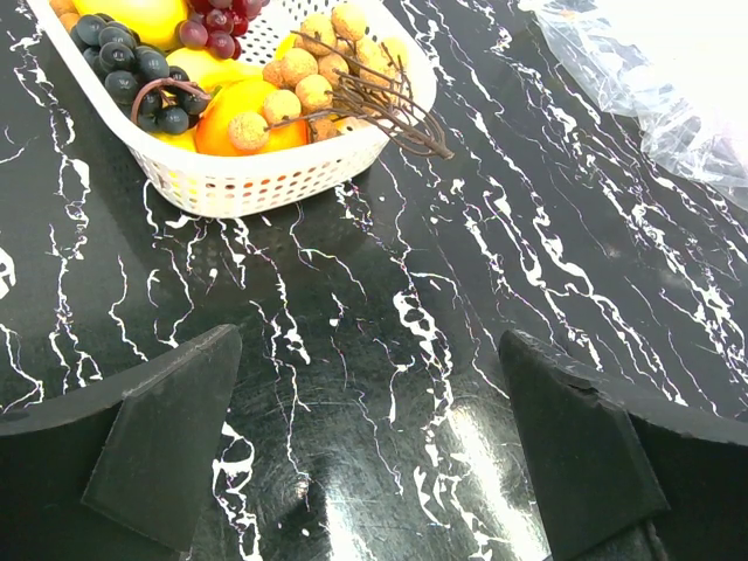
- For a person standing where the camera is and facing the same way, which hand, left or right, is nearer to the white basket at pixel (208, 186)?
[A] right
[B] left
- B
- Would a gripper entering from the left border of the photo reach the orange at pixel (237, 98) sooner than one entering from the right border?
[A] no
[B] yes
- B
